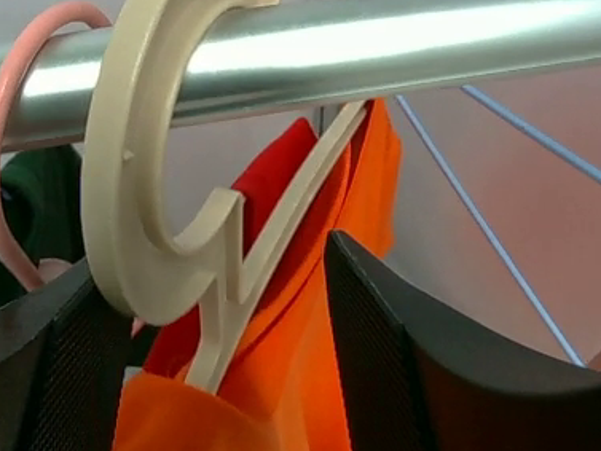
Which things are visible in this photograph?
The photograph shows clothes hangers, a metal rail, orange, red and dark green fabric, thin blue lines and dark gripper fingers.
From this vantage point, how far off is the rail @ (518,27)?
4.6 inches
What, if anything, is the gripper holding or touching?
Possibly the orange garment
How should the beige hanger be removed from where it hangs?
The hanger should be lifted until its hook clears the top of the bar, and then moved away gently so that the fabric does not slip off.
